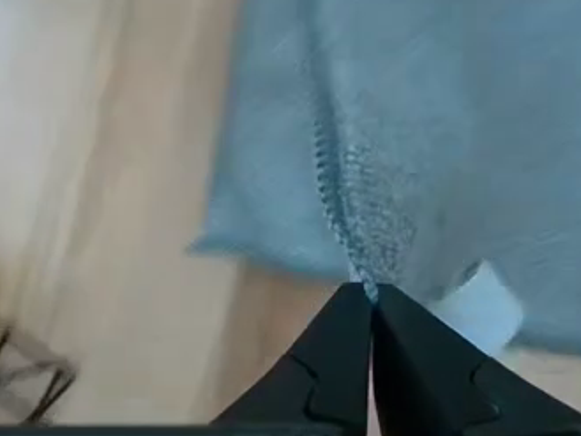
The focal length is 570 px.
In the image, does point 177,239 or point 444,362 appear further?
point 177,239

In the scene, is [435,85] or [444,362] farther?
[435,85]

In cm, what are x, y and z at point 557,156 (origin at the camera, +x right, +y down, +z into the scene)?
(9.0, -2.1, 18.6)

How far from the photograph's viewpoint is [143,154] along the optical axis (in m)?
0.223

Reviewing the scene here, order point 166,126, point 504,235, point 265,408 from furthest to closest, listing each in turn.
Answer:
1. point 166,126
2. point 504,235
3. point 265,408

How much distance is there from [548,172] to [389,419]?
0.132m

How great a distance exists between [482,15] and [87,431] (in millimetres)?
191

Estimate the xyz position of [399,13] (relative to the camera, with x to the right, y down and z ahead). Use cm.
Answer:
(3.8, -7.1, 19.5)

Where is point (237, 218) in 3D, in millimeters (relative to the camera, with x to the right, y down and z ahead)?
(-19, 0, 215)

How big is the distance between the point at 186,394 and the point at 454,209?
124 millimetres

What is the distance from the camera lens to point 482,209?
190 millimetres

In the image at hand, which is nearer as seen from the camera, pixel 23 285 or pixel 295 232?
pixel 295 232

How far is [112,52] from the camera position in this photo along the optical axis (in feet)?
0.732

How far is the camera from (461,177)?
7.52 inches

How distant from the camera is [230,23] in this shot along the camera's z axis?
0.697 ft

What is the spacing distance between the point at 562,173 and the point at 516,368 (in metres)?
0.070

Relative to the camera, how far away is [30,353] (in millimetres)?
238

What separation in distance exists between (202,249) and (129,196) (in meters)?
0.035

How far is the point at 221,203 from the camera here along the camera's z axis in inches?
8.54

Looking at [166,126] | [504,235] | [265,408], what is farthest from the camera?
[166,126]

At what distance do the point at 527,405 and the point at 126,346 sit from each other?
193 mm

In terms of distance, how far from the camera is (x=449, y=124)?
191 mm

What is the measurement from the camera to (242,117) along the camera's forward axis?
21.3 centimetres
